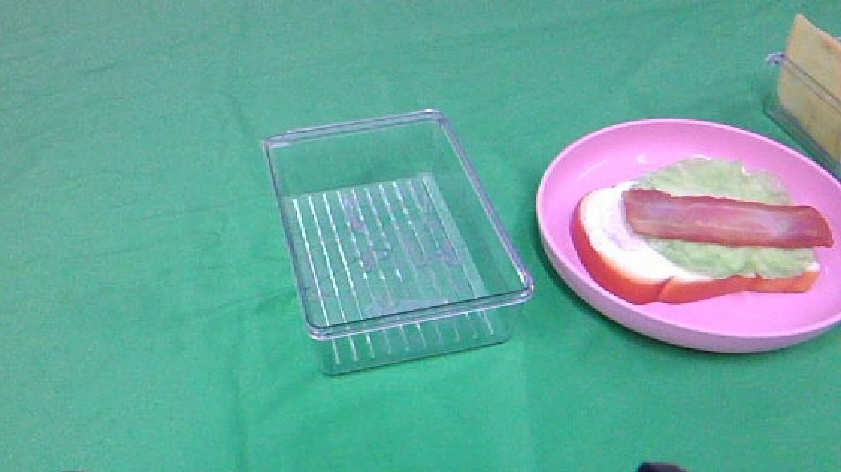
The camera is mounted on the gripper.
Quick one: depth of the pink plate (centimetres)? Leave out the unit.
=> 45.7
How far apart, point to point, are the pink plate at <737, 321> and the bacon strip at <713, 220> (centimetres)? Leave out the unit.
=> 7.1
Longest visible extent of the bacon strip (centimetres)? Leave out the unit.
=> 12.6
